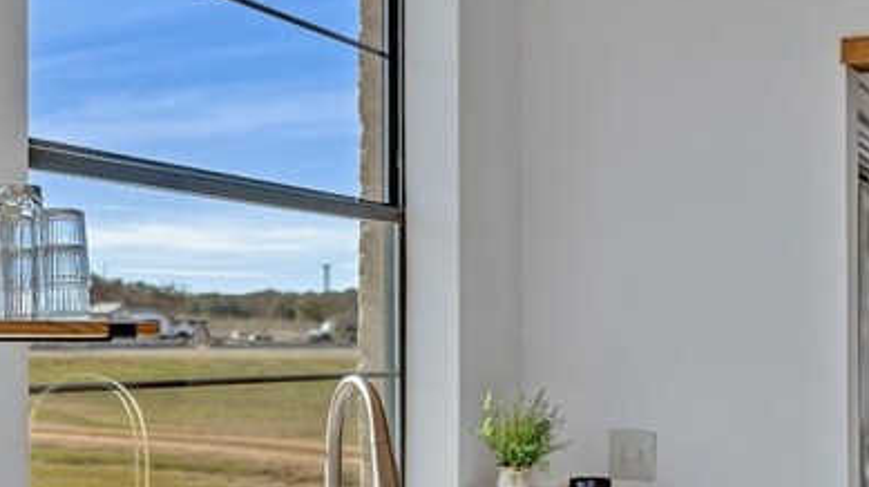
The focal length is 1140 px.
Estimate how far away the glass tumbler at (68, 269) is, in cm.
154.0
